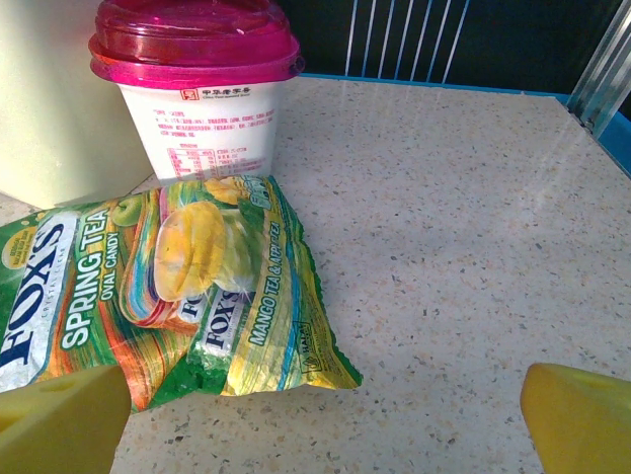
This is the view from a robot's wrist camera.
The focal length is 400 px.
**Question:** Would you say the surface at (374, 29) sits under 20 cm away from the camera?
A. Yes B. No
**Answer:** B.

**Question:** Checking: how far is the surface at (510, 212) from my camera right now?
A. 48.3 cm B. 9.0 cm C. 15.7 cm D. 27.5 cm
**Answer:** D.

**Question:** Need to know the nearer one: the surface at (484, 174) or the surface at (10, 336).
A. the surface at (484, 174) B. the surface at (10, 336)
**Answer:** B.

**Question:** Note to self: check how much farther the surface at (171, 237) is from the camera than the surface at (154, 387).
A. 15.4 cm B. 3.4 cm C. 1.6 cm D. 7.2 cm
**Answer:** B.

